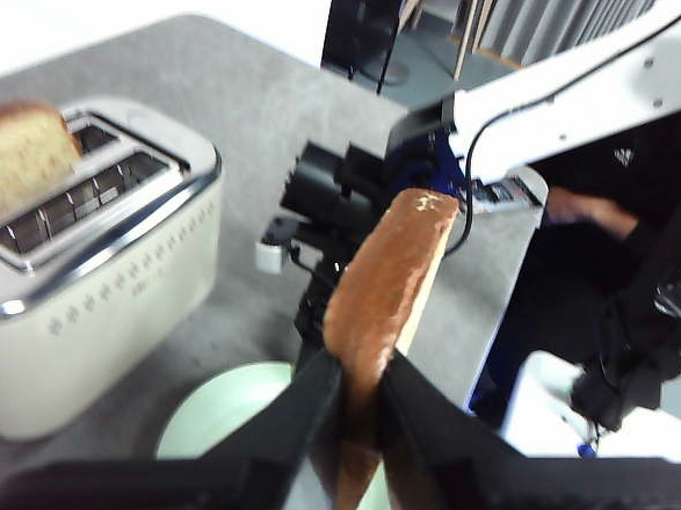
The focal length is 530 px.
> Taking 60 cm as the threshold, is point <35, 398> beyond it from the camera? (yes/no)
no
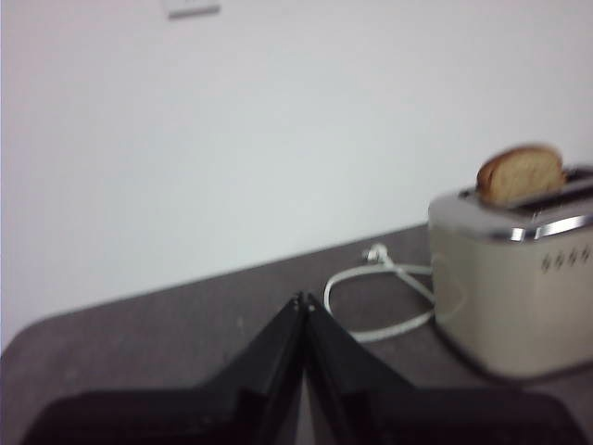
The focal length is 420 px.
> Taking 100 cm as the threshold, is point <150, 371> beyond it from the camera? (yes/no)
no
